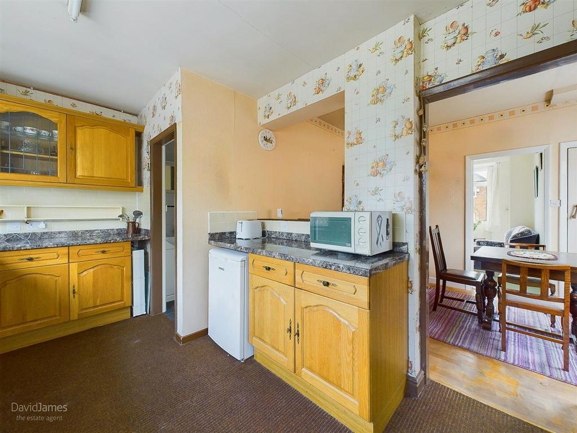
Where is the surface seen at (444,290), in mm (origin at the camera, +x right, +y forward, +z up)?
(1843, 2732, -876)

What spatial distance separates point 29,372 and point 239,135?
2.54m

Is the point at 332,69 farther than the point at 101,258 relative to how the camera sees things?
No

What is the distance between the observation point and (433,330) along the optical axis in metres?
2.34

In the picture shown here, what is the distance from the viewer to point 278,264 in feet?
5.06

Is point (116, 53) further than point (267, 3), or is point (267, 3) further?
point (116, 53)

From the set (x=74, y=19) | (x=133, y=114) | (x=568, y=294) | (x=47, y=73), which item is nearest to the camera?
(x=74, y=19)

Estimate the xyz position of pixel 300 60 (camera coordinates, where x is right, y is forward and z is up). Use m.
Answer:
(0.10, 1.93, 1.30)

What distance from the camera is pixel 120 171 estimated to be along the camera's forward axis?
8.64 ft

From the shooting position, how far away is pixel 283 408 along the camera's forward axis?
4.55ft

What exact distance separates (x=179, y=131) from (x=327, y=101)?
1.34 m

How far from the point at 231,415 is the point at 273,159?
7.68ft

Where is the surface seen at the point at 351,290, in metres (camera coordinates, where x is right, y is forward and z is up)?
(0.32, 1.16, -0.37)

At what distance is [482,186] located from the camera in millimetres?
5609

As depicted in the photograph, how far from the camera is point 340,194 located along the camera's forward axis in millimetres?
4090

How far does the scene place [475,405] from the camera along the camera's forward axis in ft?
4.64

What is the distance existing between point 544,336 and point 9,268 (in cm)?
441

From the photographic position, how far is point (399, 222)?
1.52 m

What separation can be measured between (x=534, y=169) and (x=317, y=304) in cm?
512

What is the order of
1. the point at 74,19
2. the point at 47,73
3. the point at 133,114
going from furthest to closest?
the point at 133,114 > the point at 47,73 > the point at 74,19

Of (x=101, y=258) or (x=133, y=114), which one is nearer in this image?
(x=101, y=258)

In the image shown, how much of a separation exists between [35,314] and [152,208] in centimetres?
130

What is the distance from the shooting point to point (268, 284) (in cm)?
162
